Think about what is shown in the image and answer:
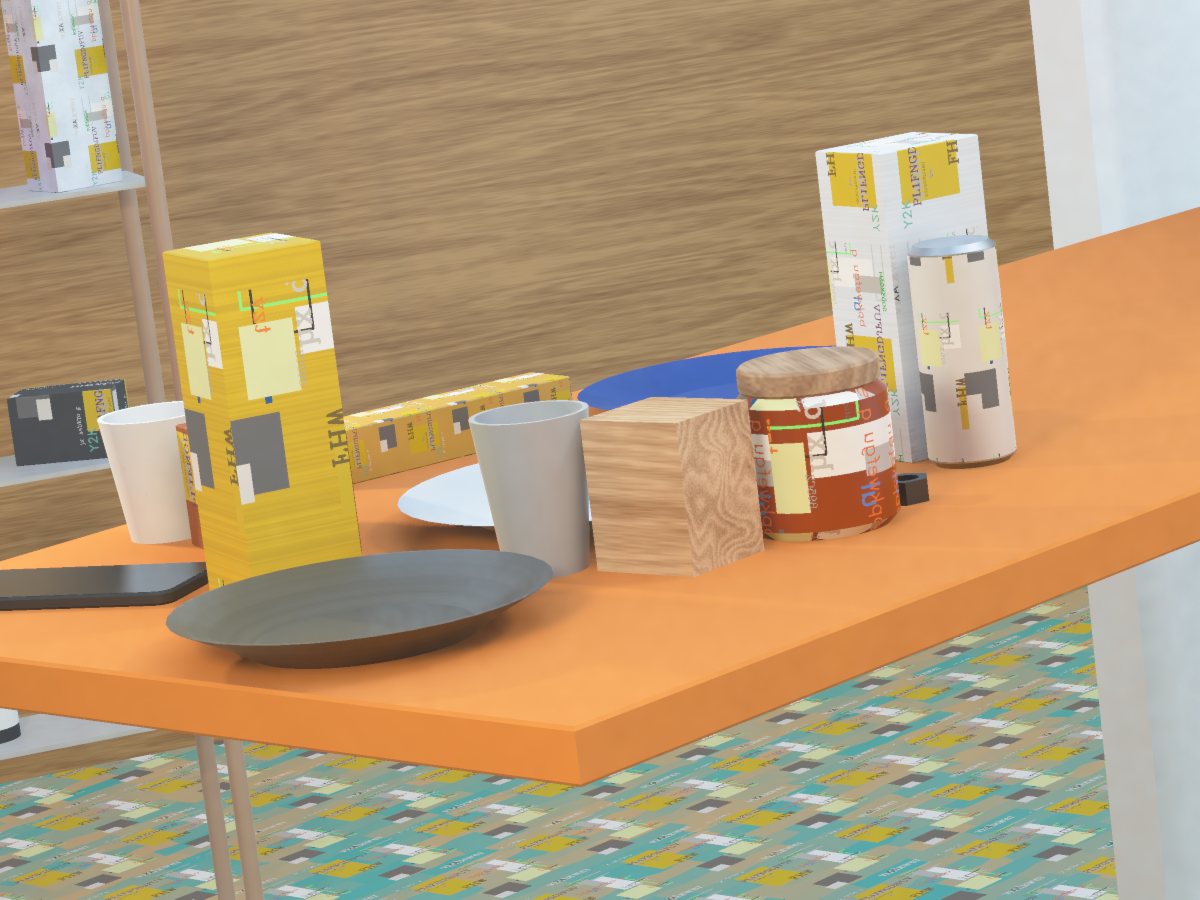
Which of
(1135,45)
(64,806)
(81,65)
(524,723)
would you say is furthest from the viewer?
(64,806)

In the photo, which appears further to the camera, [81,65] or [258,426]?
[81,65]

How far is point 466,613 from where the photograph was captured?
7.032 feet

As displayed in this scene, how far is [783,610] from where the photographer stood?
2.079m

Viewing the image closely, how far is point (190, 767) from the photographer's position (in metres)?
5.407

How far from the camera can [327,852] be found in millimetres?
4913

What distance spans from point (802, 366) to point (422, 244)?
332.3cm

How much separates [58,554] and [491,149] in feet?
10.255

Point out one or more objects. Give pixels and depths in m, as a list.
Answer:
- plate [360,607]: 2.189 m
- can [961,351]: 2.370 m

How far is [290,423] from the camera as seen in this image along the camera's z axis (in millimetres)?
2218

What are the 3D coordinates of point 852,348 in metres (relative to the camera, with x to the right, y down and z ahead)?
(0.144, -0.058, 2.277)

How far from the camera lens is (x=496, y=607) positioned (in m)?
2.058

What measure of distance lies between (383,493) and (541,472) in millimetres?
343

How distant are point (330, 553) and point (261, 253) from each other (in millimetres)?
174

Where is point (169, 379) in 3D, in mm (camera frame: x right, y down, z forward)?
(-586, -96, 5442)

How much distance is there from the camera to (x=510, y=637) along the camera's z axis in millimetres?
2093

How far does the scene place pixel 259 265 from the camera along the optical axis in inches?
86.61

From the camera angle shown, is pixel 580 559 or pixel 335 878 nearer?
pixel 580 559
